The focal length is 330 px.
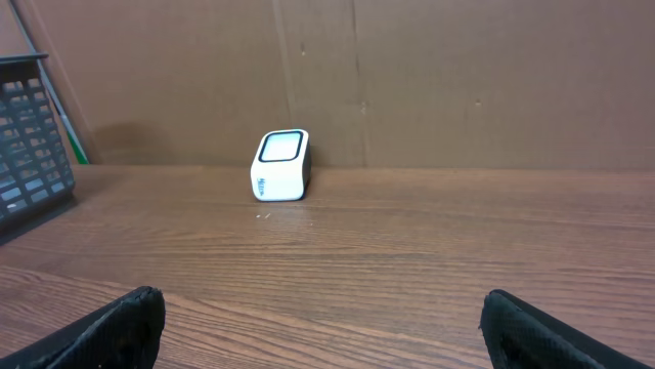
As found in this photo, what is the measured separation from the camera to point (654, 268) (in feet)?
1.08

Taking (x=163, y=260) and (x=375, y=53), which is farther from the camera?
(x=375, y=53)

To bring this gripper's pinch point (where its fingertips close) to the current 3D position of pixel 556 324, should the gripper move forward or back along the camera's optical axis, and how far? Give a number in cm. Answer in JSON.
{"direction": "back", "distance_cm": 2.5}

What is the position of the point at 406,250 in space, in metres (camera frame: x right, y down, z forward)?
(0.100, 0.082, 0.405)

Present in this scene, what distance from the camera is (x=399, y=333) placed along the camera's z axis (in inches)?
11.77

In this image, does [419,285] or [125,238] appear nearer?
[419,285]

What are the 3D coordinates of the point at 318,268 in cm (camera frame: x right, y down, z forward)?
(-0.7, 10.1, 39.6)

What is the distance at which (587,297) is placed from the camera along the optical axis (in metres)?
0.31

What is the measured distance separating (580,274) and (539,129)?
0.27 meters

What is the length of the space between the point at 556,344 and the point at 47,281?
56.9 cm

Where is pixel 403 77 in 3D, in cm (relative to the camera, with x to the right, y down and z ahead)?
(13.3, -17.8, 55.8)

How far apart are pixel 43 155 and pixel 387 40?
0.63m

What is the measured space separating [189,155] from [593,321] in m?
0.79

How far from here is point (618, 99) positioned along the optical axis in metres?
0.47

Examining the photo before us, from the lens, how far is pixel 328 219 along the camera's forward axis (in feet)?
1.62

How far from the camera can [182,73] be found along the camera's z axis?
0.71 meters

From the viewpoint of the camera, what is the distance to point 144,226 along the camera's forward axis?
54.7cm

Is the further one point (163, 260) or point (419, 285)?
point (163, 260)

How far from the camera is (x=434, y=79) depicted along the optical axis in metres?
0.54

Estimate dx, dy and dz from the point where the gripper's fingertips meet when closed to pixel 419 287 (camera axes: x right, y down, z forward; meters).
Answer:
(0.099, 0.074, 0.252)

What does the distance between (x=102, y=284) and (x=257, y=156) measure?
0.946ft

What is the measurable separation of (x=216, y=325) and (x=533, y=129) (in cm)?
53.6

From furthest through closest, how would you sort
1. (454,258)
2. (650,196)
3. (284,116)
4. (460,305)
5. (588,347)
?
(284,116) → (650,196) → (454,258) → (460,305) → (588,347)

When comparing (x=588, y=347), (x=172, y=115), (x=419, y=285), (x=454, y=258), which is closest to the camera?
(x=588, y=347)

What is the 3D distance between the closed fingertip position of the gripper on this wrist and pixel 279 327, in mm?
256

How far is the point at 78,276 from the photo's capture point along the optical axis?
441mm

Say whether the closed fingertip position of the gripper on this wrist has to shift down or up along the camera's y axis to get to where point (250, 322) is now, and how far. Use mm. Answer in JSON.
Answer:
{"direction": "down", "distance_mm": 105}
